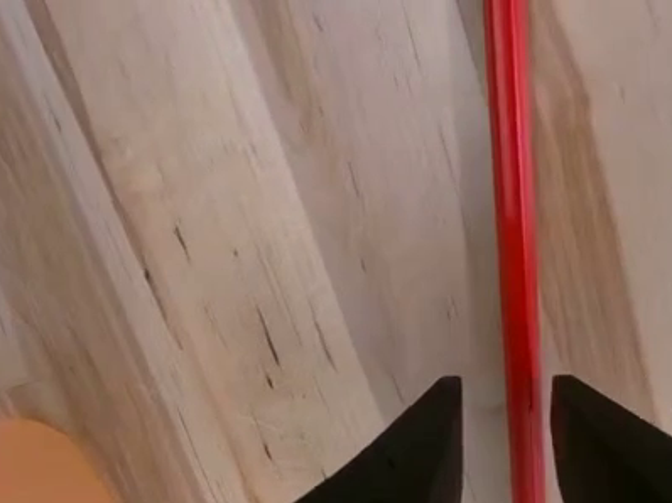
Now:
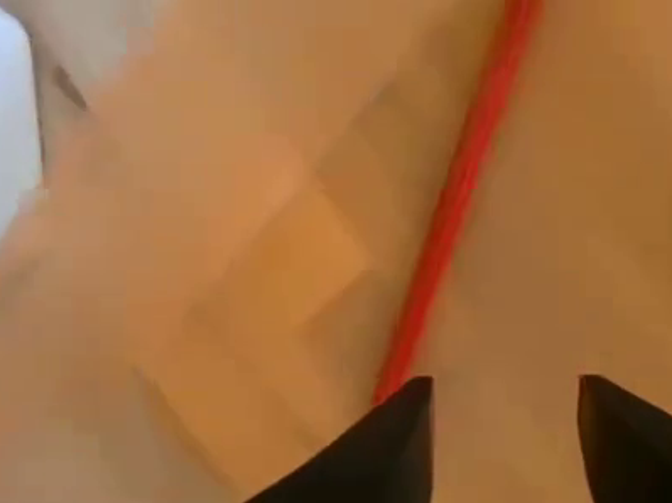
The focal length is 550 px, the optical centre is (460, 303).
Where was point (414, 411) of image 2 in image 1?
on the gripper
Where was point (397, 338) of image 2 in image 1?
out of view
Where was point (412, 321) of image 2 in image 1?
out of view
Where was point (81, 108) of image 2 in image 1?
out of view
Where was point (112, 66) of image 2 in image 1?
out of view
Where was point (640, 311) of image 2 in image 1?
out of view
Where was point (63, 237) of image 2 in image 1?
out of view
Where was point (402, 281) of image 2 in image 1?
out of view
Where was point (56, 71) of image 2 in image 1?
out of view
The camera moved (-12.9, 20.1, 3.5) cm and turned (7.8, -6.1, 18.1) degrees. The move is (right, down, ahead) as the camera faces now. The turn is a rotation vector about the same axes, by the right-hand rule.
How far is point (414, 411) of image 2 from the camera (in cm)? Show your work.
In image 1: it moves with the camera, so can't triangulate
Depth ≈ 8.6 cm
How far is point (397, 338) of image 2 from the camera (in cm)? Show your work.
In image 1: out of view, so can't triangulate
Depth ≈ 15.7 cm
